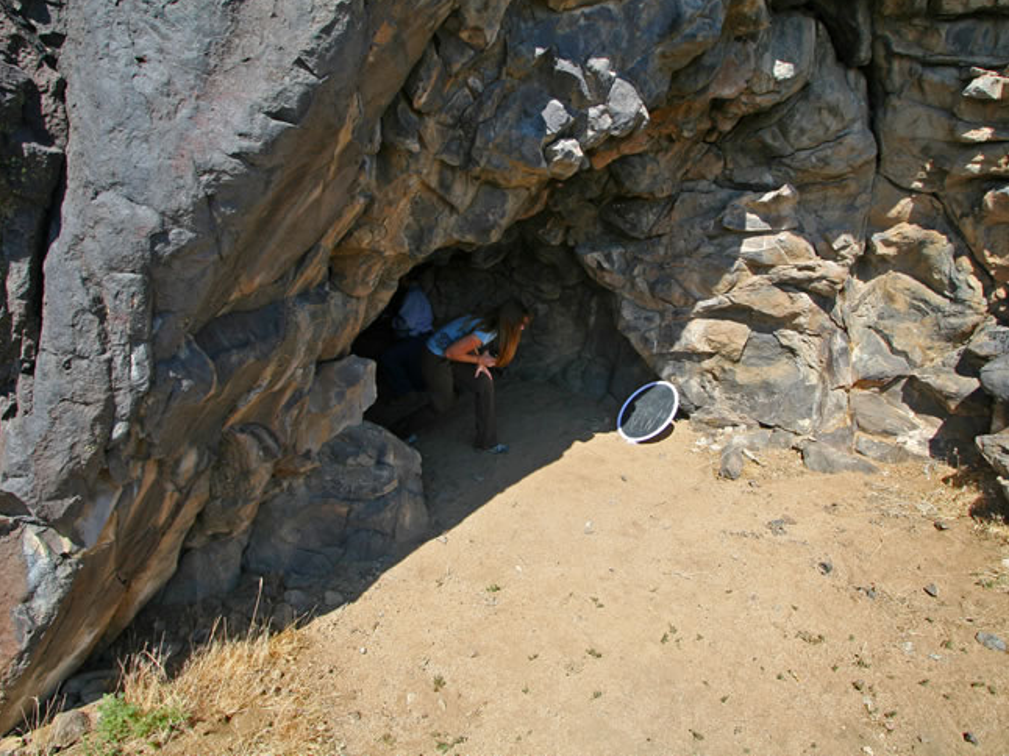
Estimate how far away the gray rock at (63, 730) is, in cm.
318.8
